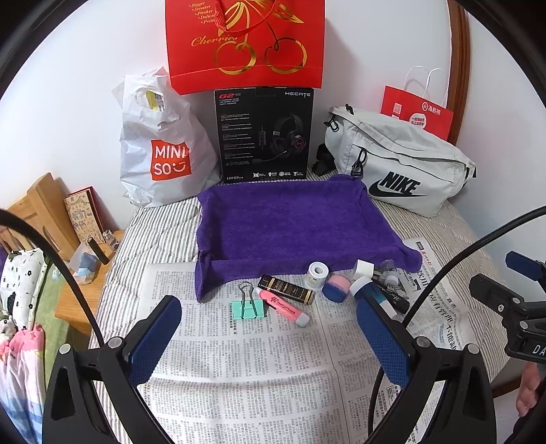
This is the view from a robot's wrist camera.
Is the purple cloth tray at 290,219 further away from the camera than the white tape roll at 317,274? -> Yes.
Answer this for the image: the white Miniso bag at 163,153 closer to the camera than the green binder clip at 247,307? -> No.
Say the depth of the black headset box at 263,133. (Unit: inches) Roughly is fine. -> 17 in.
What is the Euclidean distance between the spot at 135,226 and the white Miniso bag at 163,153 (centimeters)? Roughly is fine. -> 17 cm.
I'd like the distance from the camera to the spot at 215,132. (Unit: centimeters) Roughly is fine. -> 43 cm.
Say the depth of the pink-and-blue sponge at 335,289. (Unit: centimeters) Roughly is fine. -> 27 cm.
